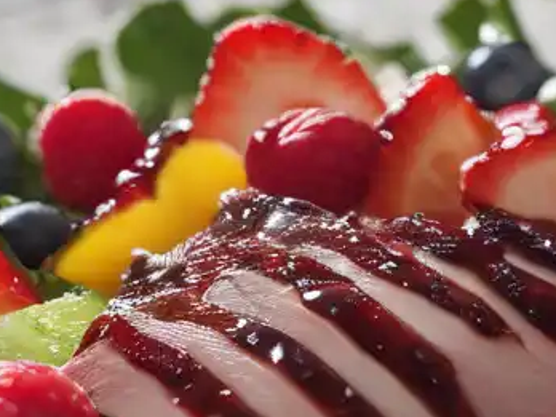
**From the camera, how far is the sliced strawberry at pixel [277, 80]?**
about 70.3 centimeters

